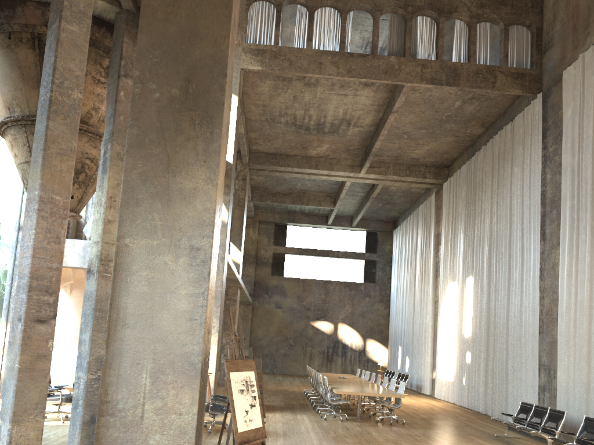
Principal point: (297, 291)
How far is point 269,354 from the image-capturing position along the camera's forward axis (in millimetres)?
29154

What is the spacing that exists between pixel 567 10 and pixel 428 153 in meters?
7.33

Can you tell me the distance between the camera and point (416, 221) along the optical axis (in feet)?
80.7

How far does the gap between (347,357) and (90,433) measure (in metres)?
23.4

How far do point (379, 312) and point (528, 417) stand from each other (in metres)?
18.7

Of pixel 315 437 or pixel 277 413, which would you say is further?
pixel 277 413

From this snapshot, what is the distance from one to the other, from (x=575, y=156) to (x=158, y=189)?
9.87 meters

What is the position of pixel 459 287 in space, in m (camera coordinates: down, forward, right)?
(-0.15, 18.10, 5.78)

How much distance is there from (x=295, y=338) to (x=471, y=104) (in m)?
17.1

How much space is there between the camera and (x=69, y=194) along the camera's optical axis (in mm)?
5239

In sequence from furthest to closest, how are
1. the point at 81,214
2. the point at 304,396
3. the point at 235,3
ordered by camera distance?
the point at 304,396
the point at 81,214
the point at 235,3

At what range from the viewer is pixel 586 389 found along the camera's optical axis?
1037cm

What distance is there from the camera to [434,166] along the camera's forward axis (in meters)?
20.7

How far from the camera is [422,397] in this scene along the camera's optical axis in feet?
67.4

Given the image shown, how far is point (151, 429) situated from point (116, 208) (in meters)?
3.15

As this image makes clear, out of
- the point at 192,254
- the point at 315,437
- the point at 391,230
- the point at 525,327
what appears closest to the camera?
the point at 192,254

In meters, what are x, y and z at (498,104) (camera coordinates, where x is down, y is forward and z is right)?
(-5.64, 15.33, 6.06)

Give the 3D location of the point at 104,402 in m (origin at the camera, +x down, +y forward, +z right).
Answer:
(1.23, 5.59, -2.11)

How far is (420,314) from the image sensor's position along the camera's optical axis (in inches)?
894

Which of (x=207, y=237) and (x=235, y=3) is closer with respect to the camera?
(x=207, y=237)

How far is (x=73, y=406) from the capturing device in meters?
6.78

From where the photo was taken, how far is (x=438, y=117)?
1646cm

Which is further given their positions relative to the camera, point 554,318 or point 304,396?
point 304,396
